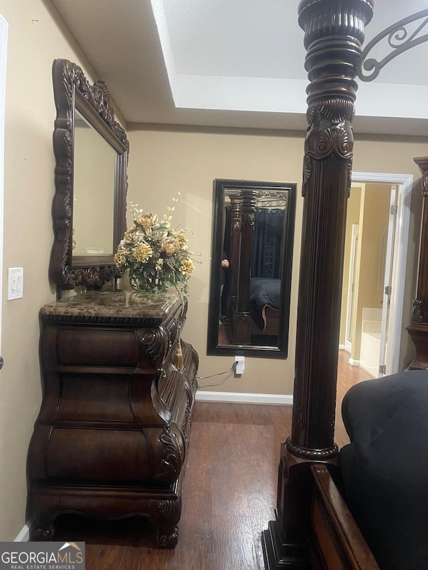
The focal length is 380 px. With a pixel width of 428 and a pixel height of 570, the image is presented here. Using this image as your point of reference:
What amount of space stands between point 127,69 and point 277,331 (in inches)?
91.6

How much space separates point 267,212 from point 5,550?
2783 millimetres

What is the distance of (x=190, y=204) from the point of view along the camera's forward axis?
3.29m

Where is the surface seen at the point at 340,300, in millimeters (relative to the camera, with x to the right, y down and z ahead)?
(440, 54, 1321)

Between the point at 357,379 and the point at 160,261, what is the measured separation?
3083 millimetres

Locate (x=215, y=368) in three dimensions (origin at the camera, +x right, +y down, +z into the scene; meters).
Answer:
(0.01, 0.76, 3.43)

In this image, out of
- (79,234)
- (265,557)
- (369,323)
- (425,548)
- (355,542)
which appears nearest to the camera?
(425,548)

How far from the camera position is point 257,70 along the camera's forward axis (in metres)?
2.78

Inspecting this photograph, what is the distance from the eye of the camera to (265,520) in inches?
74.4

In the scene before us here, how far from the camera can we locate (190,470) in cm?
231

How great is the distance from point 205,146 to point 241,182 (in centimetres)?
44

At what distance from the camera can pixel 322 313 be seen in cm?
131

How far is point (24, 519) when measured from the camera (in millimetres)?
1632

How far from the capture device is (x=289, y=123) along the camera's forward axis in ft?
10.1

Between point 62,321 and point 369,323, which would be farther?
point 369,323

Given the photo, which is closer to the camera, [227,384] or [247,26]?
[247,26]

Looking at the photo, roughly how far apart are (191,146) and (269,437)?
7.98 ft

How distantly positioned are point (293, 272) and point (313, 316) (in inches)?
82.6

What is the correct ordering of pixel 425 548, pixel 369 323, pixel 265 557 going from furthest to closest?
pixel 369 323, pixel 265 557, pixel 425 548

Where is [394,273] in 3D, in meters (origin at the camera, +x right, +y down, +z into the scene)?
(1.64, -0.10, 3.45)

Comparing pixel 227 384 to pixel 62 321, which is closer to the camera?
pixel 62 321

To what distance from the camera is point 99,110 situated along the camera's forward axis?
2.20 meters

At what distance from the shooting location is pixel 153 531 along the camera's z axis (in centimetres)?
179
